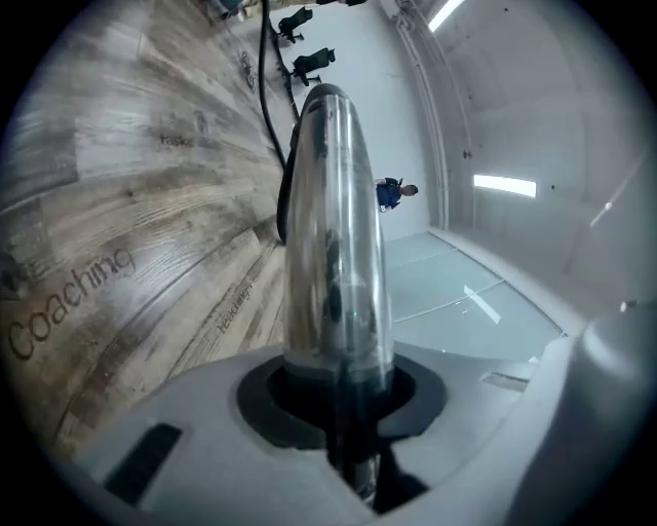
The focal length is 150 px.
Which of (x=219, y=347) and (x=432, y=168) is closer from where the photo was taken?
(x=219, y=347)

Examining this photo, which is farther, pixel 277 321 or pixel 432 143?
pixel 432 143

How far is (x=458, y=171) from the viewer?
2.62m

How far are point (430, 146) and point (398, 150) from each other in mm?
848

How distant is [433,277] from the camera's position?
2.08 metres

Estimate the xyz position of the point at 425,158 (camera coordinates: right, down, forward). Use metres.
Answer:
(2.057, -2.368, 2.817)

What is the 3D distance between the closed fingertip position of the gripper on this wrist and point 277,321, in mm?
464

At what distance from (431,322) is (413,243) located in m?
2.05

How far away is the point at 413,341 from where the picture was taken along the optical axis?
138.4 centimetres

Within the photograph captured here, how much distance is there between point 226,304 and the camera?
11.87 inches

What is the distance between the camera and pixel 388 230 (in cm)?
353.2

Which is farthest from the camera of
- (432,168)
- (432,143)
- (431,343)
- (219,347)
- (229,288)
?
(432,168)

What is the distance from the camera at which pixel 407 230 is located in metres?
3.55

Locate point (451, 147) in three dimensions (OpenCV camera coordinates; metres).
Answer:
(2.580, -2.567, 2.459)

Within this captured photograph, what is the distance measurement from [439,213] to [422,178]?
0.92 meters

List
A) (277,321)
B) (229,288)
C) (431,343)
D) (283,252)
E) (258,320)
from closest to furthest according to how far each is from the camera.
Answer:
(229,288) < (258,320) < (277,321) < (283,252) < (431,343)

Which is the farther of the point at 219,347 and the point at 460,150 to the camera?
the point at 460,150

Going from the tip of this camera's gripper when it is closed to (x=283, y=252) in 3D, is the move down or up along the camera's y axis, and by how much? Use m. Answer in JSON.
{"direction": "up", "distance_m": 0.106}

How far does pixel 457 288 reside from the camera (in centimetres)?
176.1

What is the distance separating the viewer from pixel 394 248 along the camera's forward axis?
319.2cm

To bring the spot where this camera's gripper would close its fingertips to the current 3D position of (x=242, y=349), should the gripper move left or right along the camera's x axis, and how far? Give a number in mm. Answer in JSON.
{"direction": "left", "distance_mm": 222}

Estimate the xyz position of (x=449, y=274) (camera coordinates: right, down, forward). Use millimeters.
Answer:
(1719, 172, 2016)

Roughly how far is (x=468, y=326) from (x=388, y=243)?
243.0cm

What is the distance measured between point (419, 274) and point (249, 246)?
7.893ft

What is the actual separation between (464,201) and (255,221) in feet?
14.02

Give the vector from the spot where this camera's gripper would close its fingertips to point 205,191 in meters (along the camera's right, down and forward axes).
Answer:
(-0.316, -0.226, 0.180)

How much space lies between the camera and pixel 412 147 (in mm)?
2701
